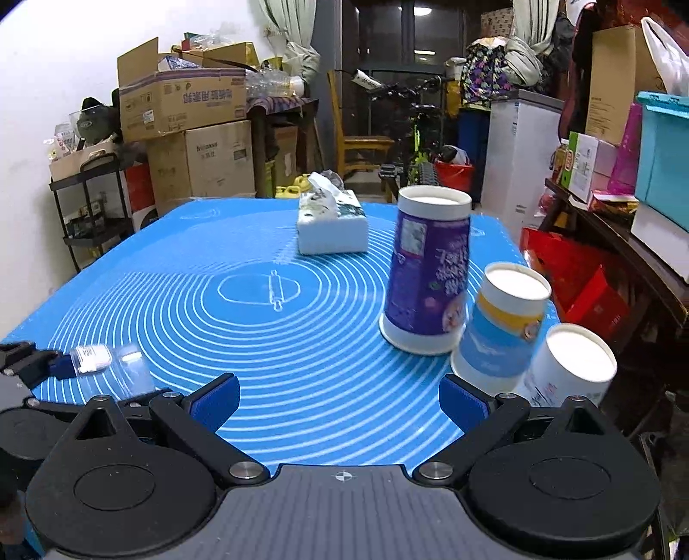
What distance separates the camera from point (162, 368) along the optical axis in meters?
0.246

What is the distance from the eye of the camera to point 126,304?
12.82 inches

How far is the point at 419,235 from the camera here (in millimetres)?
221

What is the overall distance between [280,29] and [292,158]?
3.103 feet

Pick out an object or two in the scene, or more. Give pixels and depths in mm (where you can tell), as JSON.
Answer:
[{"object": "wooden chair", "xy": [365, 144], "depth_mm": 1965}, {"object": "white freezer", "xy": [517, 154], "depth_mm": 1180}, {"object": "tissue box", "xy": [330, 224], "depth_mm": 398}, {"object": "black shelf", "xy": [91, 206]}]

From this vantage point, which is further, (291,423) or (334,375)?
(334,375)

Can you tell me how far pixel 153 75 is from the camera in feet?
2.305

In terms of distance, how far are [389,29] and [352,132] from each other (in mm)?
1199

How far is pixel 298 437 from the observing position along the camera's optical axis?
198 millimetres

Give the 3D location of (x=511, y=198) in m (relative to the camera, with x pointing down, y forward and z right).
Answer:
(-0.486, 1.308, 0.785)

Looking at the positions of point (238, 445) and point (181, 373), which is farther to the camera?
point (181, 373)

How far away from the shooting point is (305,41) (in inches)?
59.36

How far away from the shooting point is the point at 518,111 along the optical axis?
41.97 inches

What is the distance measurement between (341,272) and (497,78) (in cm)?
201.7

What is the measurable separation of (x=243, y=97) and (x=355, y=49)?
6.129 ft

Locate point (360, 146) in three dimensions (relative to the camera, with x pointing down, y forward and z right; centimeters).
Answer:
(-103.5, 196.9, 10.5)

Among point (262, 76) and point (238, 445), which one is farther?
point (262, 76)

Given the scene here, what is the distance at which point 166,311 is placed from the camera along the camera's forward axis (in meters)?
0.316
